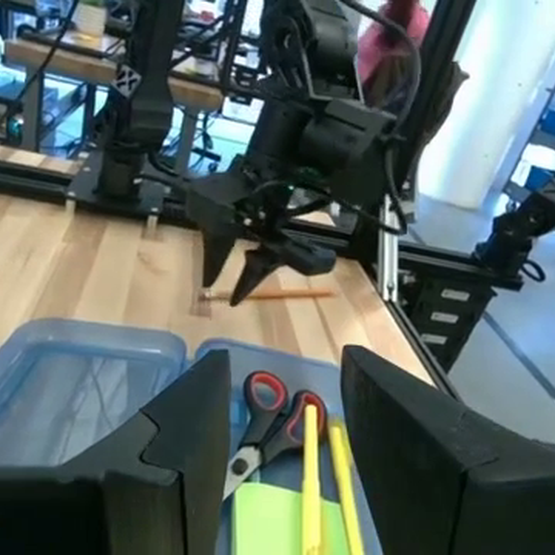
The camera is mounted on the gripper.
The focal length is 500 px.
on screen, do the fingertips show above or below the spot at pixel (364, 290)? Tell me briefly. In the picture, the fingertips are below the spot at pixel (364, 290).
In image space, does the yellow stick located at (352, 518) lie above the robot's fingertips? No.
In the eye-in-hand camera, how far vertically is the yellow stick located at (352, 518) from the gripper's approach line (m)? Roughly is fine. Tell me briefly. 0.20 m down in the tool frame.
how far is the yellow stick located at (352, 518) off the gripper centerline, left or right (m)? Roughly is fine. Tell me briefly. From here, 0.06 m to the right.
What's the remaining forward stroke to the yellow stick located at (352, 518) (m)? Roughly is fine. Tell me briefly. About 0.16 m.
